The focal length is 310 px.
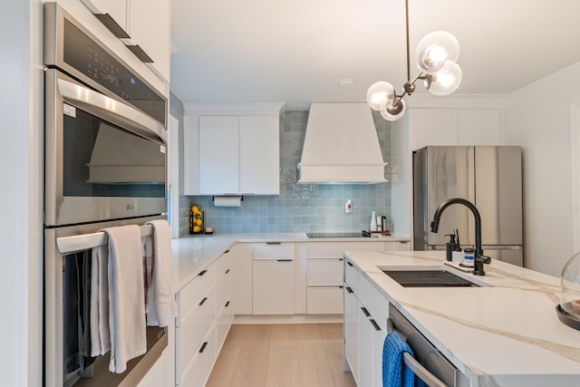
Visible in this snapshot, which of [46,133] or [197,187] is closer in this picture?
[46,133]

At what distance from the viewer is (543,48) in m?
2.28

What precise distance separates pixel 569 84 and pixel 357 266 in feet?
8.11

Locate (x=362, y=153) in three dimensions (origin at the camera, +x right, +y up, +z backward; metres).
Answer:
(0.81, 0.44, -3.46)

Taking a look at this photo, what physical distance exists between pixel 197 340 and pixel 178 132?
224cm

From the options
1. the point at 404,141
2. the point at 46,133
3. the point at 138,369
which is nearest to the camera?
the point at 46,133

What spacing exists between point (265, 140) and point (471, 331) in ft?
9.56

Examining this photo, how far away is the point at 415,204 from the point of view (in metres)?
3.28

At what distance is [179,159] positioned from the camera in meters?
3.39

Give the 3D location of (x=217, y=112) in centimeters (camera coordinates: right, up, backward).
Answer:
(-81, 90, -349)

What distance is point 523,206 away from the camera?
311 cm

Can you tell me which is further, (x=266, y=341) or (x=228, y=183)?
(x=228, y=183)

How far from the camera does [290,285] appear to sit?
3246mm

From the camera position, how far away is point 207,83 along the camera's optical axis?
9.49 feet

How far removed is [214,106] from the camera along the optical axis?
347 centimetres

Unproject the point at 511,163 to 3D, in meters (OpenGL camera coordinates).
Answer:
(2.15, 0.29, -3.03)

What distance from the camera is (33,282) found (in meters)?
0.63

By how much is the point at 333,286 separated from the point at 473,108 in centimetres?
242

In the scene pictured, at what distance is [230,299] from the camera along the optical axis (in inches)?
119

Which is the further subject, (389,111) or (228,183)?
(228,183)

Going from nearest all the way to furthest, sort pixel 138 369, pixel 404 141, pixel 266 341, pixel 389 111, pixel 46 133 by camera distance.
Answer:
pixel 46 133 → pixel 138 369 → pixel 389 111 → pixel 266 341 → pixel 404 141

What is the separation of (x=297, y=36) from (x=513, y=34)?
4.71 ft

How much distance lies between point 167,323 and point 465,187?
2910 mm
